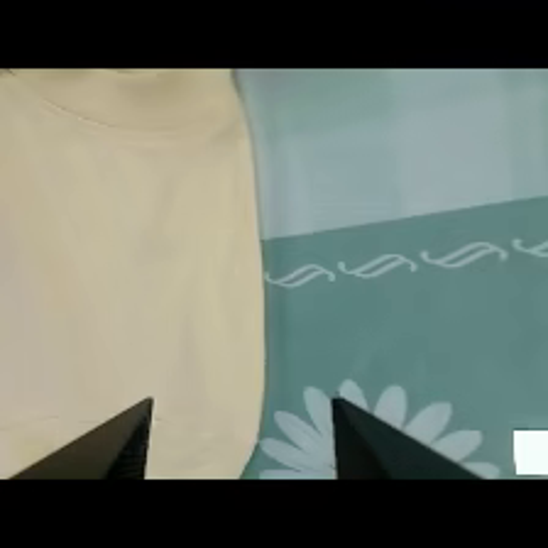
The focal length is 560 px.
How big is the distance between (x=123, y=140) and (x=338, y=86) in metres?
0.101

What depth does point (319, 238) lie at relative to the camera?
255 mm

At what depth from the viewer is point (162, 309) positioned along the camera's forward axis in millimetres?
291

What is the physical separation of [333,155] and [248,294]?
0.253ft

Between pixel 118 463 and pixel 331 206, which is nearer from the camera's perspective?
pixel 118 463

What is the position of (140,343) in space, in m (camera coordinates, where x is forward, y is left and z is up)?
(0.303, 0.053, -0.021)

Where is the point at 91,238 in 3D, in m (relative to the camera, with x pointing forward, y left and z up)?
(0.288, 0.075, 0.034)

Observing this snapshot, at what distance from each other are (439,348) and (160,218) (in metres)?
0.145

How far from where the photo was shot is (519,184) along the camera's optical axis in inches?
8.85

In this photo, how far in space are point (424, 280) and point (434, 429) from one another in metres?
0.074

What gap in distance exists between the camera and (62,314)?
0.312 m

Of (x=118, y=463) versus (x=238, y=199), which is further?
(x=238, y=199)

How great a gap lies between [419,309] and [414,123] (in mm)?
80

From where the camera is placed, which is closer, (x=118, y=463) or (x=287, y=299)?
(x=118, y=463)

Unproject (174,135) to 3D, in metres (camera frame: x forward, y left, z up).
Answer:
(0.256, 0.029, 0.077)

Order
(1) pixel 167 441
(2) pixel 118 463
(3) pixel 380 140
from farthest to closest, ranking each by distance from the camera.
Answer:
(1) pixel 167 441 → (3) pixel 380 140 → (2) pixel 118 463

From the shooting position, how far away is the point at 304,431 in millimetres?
290

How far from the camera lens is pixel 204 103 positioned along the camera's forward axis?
0.247 meters

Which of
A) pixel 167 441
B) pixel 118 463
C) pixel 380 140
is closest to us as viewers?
pixel 118 463

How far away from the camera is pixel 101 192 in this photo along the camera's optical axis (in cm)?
27.7

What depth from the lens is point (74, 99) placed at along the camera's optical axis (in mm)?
263

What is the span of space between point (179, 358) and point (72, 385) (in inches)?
2.93

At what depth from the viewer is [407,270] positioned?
0.816ft
